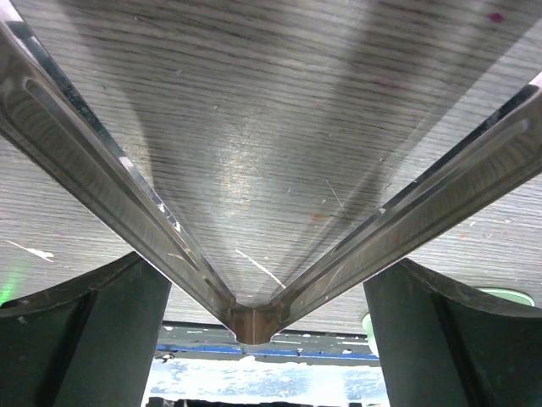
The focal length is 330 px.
- How far into the scene is the point at 45,76, counting from the camera? Give it in metres. Tell me briefly.
- 0.071 m.
- How far into the scene is the point at 354,35, counting from the camera? Give it in metres. Tell me briefly.
- 0.073 m.
- How far into the scene is the point at 396,334, counting from the camera? Give it in metres. Tell me briefly.
- 0.105 m.
- How far into the scene is the point at 359,315, counting from the camera? Give it in metres. Tell me briefly.
- 0.237 m.
- How far into the scene is the point at 13,178, counting from the camera? Give it in metres. Tell me briefly.
- 0.114 m.
- How far into the scene is the point at 484,277, counting from the camera? Give it in metres. Tell me briefly.
- 0.181 m.
- The point at 161,223 is how far from the camera? Give it in metres. Tell me briefly.
- 0.114 m, roughly.
